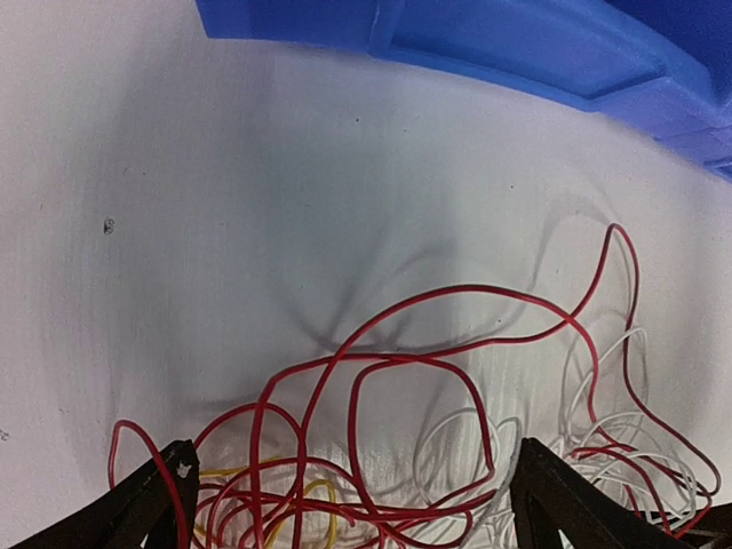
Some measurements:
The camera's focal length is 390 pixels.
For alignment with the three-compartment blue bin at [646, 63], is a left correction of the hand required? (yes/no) No
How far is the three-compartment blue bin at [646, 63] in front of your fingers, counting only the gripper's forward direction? Close to 23 mm.
